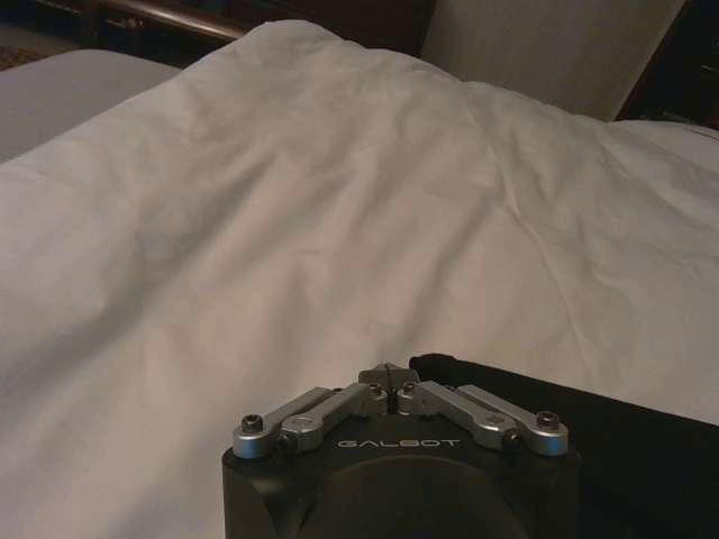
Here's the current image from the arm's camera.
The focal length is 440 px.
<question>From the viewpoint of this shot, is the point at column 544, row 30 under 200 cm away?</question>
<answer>Nope.</answer>
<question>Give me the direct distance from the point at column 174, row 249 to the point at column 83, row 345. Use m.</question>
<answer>0.099 m.</answer>
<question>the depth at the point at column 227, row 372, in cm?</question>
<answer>25.0 cm.</answer>
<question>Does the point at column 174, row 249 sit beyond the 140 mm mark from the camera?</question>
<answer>Yep.</answer>
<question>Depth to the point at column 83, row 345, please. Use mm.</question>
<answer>232 mm.</answer>
